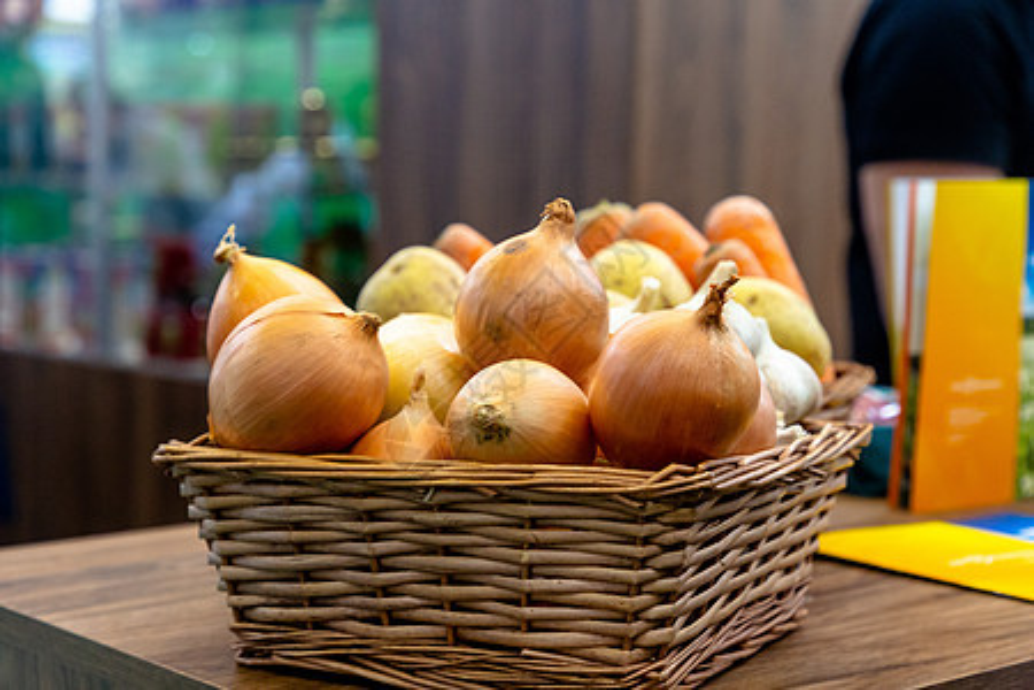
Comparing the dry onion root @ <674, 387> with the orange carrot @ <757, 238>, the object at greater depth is the orange carrot.
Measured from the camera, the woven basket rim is 37 inches away.
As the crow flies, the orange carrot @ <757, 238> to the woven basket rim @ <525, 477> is 21 inches.
